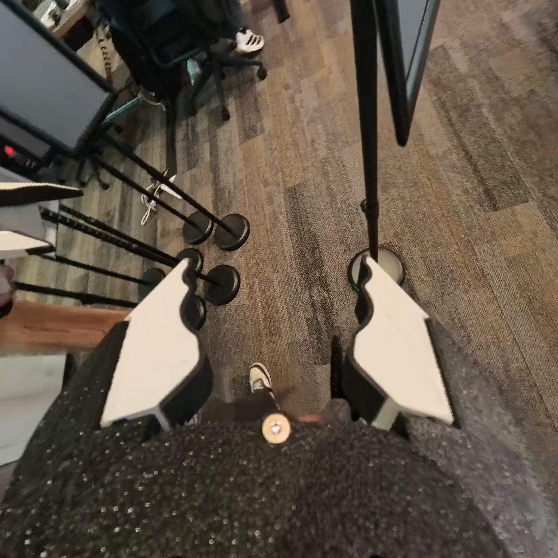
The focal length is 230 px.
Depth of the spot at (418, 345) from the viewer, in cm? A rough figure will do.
From the lens, the spot at (418, 345) is about 8 cm away.
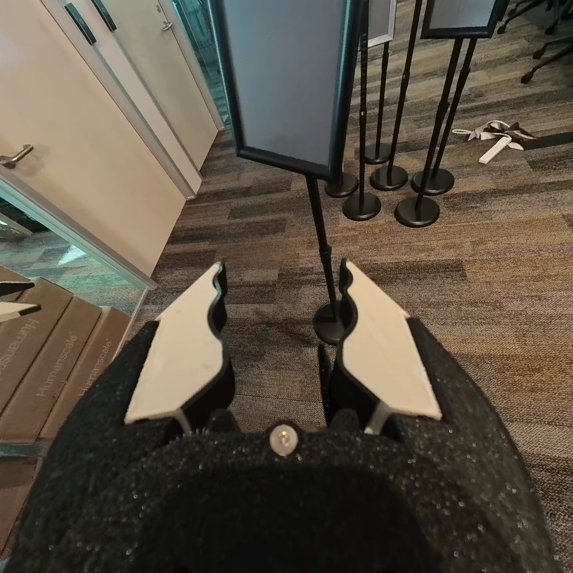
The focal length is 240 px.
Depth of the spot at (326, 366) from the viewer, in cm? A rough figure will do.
From the lens, the spot at (326, 366) is about 89 cm away.
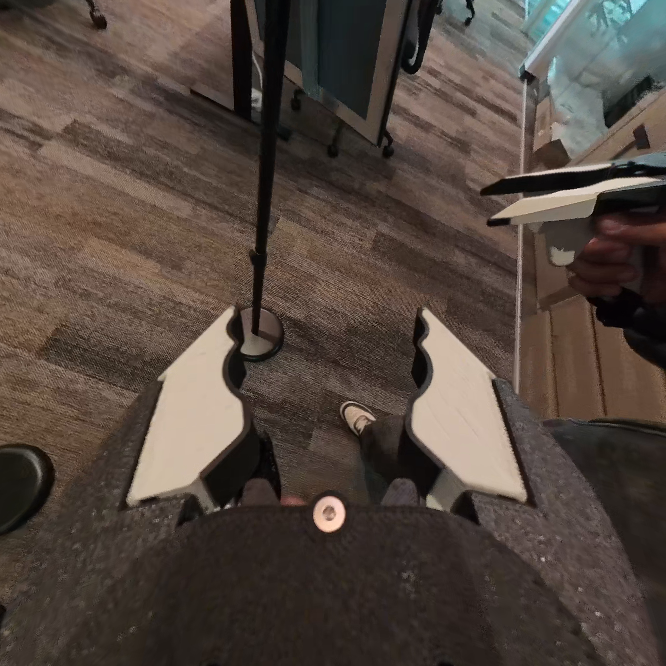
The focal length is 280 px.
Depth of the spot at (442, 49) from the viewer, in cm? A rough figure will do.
From the lens, the spot at (442, 49) is about 252 cm away.
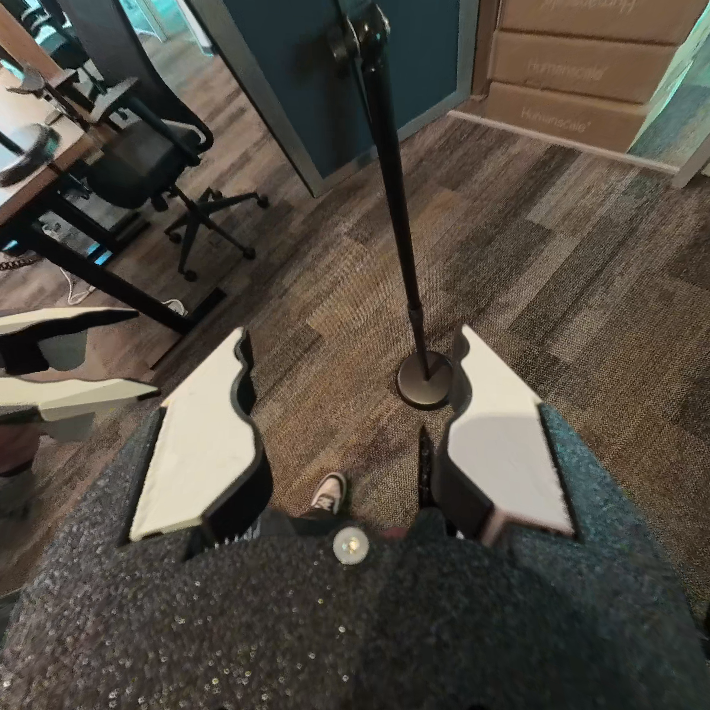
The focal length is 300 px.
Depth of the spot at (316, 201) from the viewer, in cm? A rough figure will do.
From the lens, the spot at (316, 201) is about 176 cm away.
